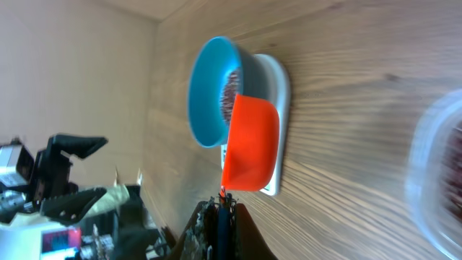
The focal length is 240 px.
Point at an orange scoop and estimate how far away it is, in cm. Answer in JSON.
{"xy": [254, 126], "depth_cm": 13.4}
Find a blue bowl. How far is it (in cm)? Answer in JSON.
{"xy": [221, 58], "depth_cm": 39.9}
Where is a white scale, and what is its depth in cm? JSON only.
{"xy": [275, 71], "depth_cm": 34.6}
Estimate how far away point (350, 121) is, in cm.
27.4
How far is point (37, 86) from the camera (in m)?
0.83
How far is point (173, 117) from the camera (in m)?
0.79
